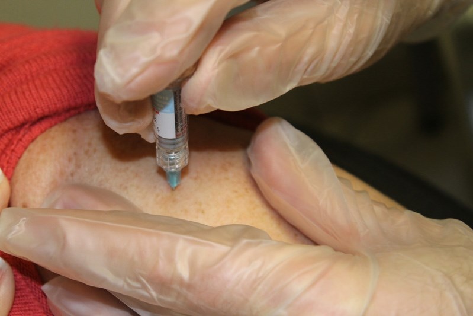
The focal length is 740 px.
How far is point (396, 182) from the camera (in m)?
0.27
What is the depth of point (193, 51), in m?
0.18
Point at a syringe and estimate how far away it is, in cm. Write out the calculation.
Location: (171, 130)
Edges: (171, 83), (172, 188)
Size in pixels = √((172 - 171)² + (188 - 83)²) = 105 px
Actual size ≈ 2.8 cm
Depth = focal length · actual size / size in pixels = 740 · 2.8 / 105 = 19.7 cm
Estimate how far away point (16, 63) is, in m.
0.22
